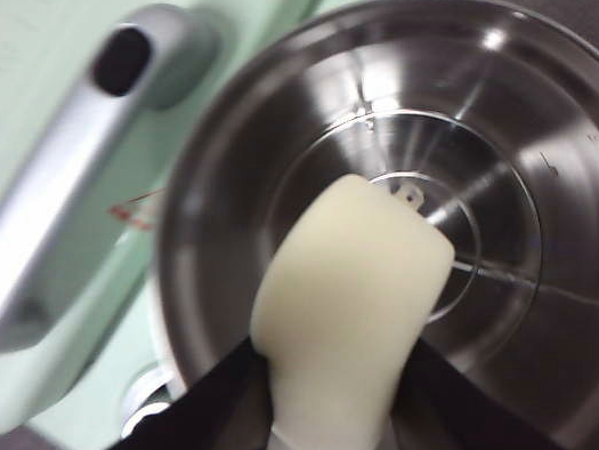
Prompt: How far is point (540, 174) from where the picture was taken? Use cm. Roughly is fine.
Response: 18

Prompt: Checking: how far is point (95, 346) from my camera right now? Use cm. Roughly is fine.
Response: 24

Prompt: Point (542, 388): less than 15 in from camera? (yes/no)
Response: yes

